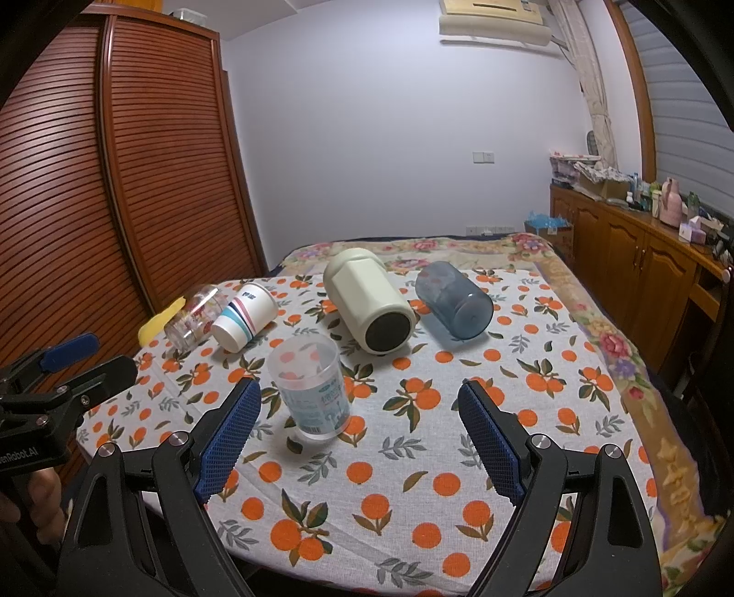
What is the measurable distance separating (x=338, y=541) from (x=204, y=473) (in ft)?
0.48

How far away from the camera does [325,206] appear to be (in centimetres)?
222.0

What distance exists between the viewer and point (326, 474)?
0.647 ft

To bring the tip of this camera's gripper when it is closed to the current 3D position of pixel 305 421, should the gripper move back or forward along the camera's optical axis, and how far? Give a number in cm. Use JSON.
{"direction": "forward", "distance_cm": 8.6}

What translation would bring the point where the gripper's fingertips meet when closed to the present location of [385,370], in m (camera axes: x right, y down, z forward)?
(0.026, 0.034, 0.168)

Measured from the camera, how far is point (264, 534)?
0.15 meters

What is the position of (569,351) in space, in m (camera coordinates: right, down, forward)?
(0.249, 0.056, 0.264)

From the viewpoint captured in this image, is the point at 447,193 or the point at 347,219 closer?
the point at 447,193

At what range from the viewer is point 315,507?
0.558 ft

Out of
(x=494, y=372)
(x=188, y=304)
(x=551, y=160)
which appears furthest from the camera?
(x=551, y=160)

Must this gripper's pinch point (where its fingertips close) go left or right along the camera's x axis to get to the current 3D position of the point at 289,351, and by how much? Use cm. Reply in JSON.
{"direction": "left", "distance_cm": 5.8}

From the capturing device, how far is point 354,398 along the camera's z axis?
26.8 centimetres

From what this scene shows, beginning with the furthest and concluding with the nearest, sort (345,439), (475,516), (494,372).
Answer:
1. (494,372)
2. (345,439)
3. (475,516)

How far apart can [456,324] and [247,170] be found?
2.44 meters

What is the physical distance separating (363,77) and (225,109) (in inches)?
45.65

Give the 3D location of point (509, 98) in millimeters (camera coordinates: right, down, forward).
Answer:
(1133, -1562, 1488)

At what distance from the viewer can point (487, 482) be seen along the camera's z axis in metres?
0.17

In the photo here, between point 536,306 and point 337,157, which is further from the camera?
point 337,157

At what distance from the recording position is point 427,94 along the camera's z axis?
1620 millimetres

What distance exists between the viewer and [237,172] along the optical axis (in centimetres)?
123.8

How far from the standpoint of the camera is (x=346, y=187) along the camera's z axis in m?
2.12

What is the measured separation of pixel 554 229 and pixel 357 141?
1570 millimetres

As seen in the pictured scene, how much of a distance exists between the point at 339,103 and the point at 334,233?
3.629 ft

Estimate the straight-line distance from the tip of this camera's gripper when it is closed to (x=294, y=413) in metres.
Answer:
0.11

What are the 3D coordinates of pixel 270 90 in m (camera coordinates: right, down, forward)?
(-0.733, -1.745, 1.737)

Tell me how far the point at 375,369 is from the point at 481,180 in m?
2.11
